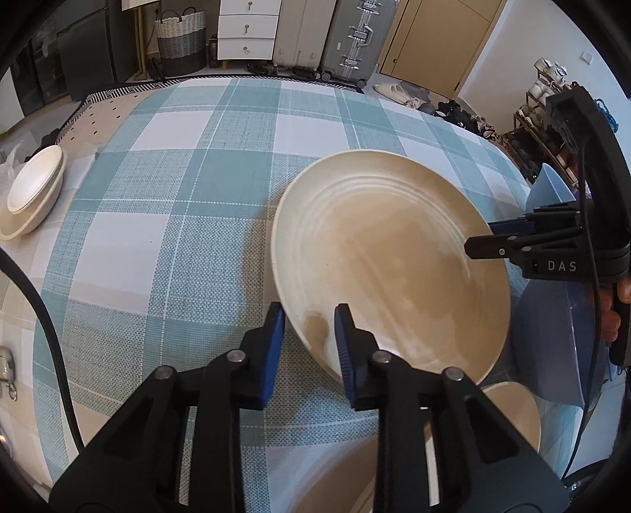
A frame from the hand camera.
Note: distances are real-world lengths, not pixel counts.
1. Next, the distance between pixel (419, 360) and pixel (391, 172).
18.3 cm
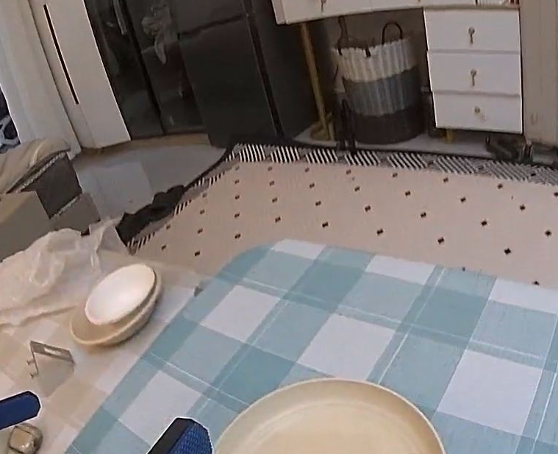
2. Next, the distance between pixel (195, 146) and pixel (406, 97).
144.2 cm
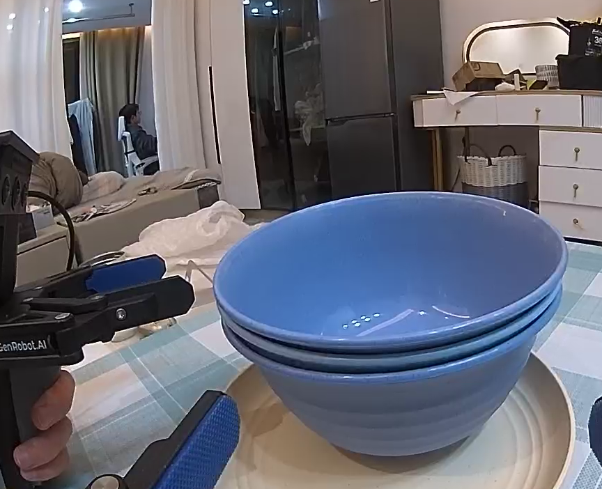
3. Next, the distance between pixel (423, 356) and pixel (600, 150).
196.0 cm
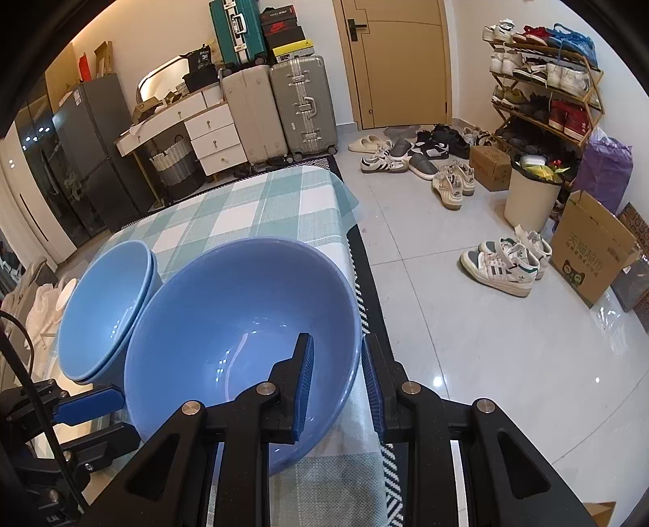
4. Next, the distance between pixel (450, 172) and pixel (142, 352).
142.0 cm
